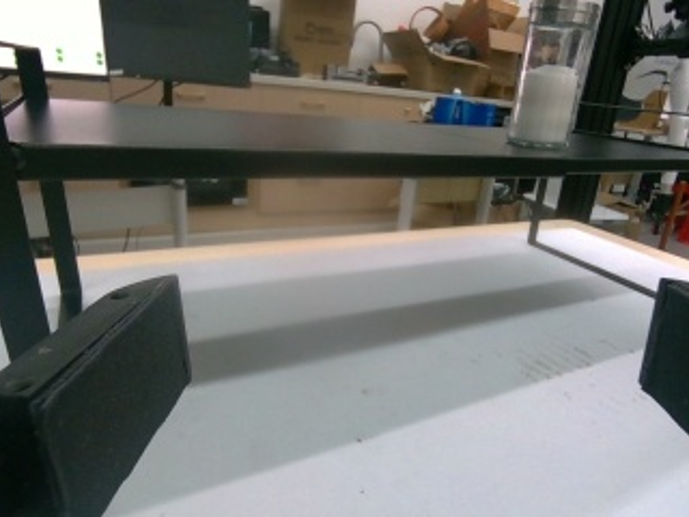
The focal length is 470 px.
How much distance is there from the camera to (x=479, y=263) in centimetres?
64.1

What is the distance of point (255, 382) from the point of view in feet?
1.149

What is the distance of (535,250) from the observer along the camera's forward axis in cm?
72.1

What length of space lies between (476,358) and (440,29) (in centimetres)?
343.1

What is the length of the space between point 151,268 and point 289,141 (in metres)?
0.333

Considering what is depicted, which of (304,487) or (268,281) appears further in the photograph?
(268,281)

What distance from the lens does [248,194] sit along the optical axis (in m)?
2.912

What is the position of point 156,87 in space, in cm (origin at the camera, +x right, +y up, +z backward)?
(-83.9, 76.6, -212.5)

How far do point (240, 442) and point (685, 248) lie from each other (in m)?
3.963

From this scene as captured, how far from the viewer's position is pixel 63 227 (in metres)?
0.431

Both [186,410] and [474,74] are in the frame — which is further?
[474,74]

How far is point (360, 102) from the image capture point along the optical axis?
3.006 metres

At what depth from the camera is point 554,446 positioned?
0.302m

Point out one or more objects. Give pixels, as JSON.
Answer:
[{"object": "shelf", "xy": [233, 138]}]

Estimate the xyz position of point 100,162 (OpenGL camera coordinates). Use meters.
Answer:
(-0.104, 0.041, -0.204)

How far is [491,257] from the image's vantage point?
67.2 centimetres

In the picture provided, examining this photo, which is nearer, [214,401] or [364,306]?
[214,401]

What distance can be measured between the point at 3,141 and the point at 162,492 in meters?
0.183
